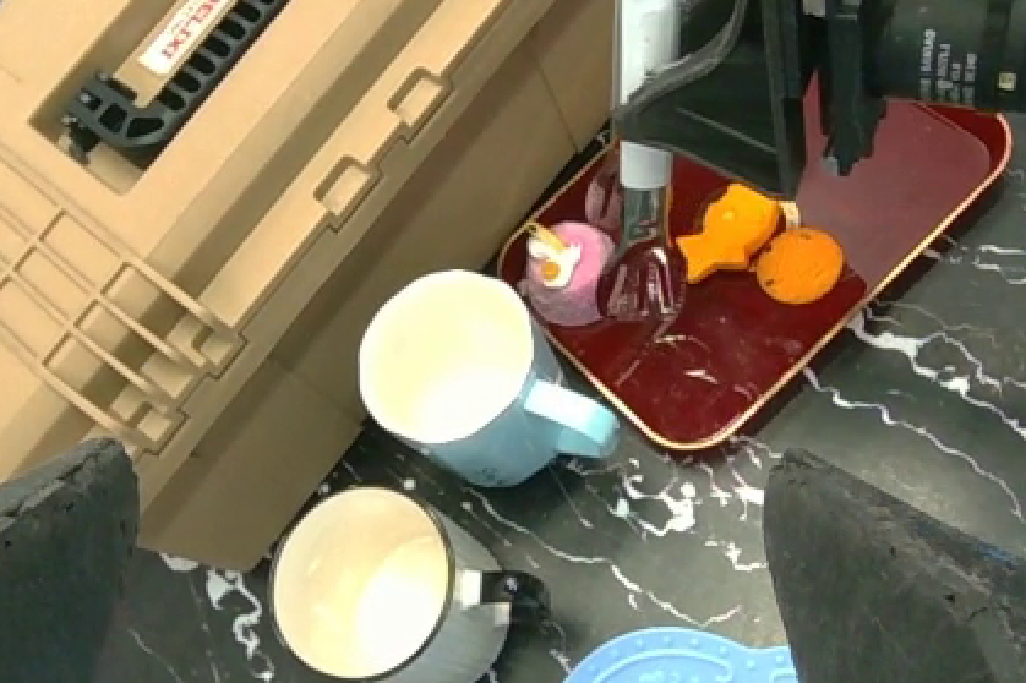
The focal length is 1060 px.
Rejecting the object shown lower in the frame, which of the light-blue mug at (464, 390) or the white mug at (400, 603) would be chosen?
The light-blue mug.

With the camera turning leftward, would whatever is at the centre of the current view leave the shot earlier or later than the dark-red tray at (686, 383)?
Later.

